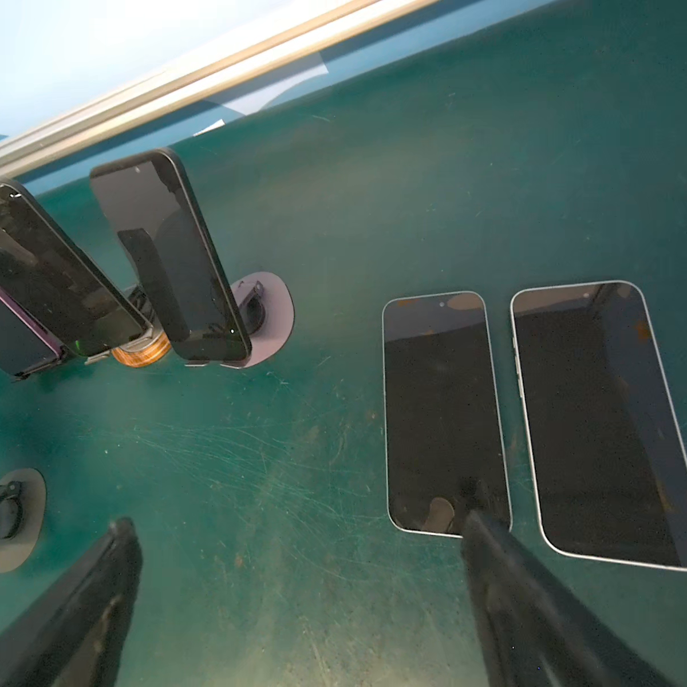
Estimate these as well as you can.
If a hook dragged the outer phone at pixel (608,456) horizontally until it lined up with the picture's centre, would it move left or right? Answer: left
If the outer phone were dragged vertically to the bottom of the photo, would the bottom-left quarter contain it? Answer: no
